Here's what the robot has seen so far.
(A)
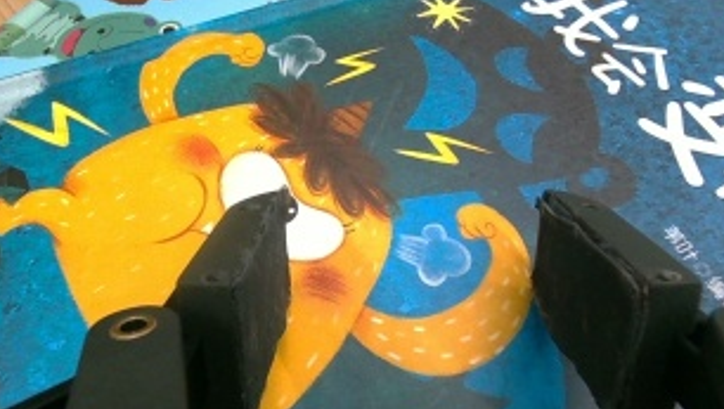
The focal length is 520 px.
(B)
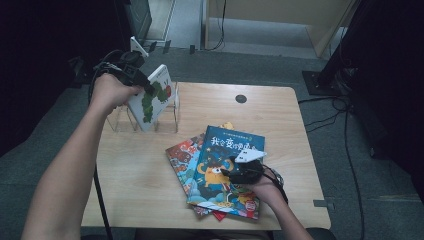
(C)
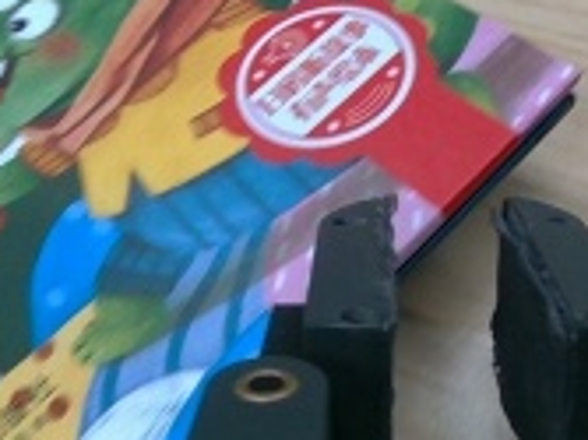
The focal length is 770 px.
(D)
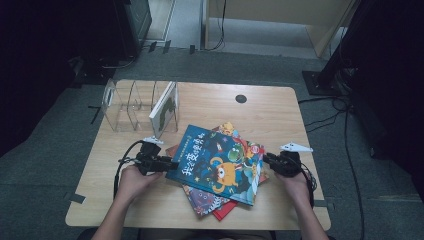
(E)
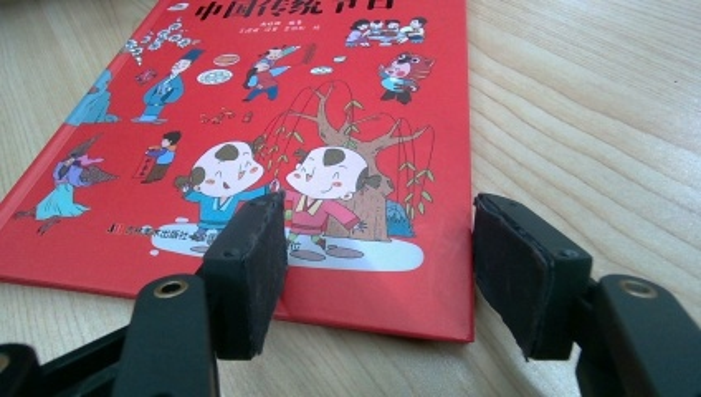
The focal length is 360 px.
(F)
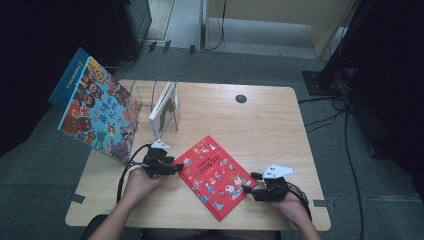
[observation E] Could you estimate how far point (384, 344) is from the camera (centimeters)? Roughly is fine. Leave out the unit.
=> 10
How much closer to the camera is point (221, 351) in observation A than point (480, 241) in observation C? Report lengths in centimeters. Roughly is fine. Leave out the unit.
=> 7
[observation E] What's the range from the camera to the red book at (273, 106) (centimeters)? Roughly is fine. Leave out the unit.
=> 15
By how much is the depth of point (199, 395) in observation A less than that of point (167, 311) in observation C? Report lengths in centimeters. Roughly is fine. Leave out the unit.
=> 3
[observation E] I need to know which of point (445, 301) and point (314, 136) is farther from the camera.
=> point (314, 136)
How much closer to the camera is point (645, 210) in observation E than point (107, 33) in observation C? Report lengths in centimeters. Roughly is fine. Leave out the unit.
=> 3
